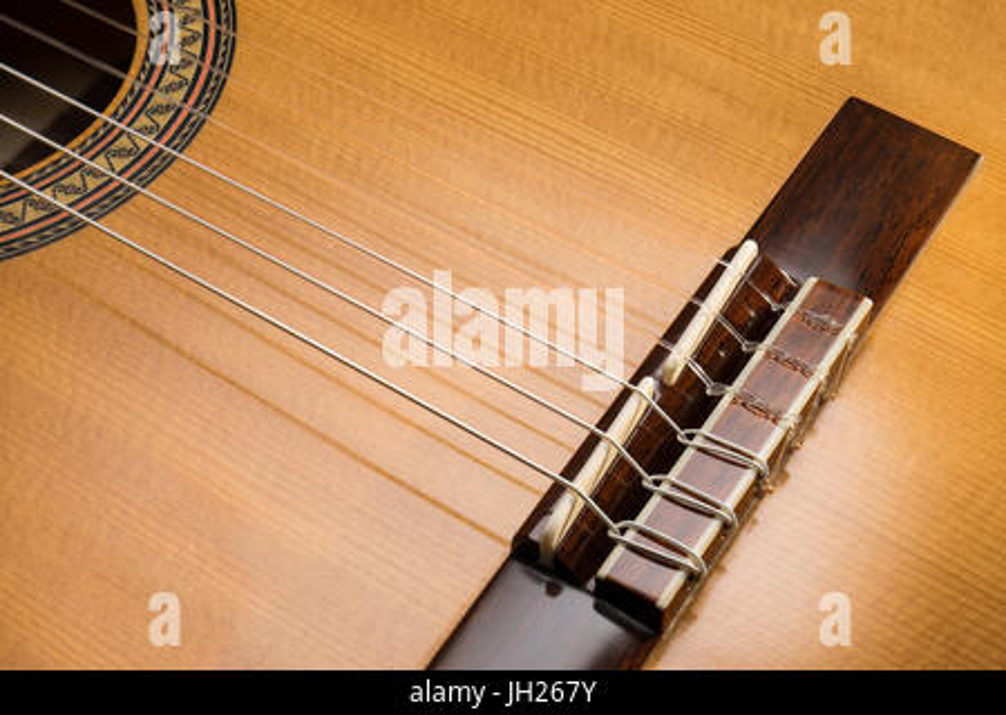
**What's the depth to the rosewood bridge @ (714, 407), in m?**
0.348 meters

**I want to know how far the surface at (264, 300) is from the camera. (Unit: m)**
0.375 meters

**How far does the surface at (466, 141) lie from the point of view of this shot, in m?**
0.397 meters

**Please tell me the depth of the surface at (365, 132) as seen from the camera. (Unit: m)**
0.400 meters

**How far do you reckon the rosewood bridge @ (714, 407) is from the surface at (452, 472), in m?**
0.060 meters

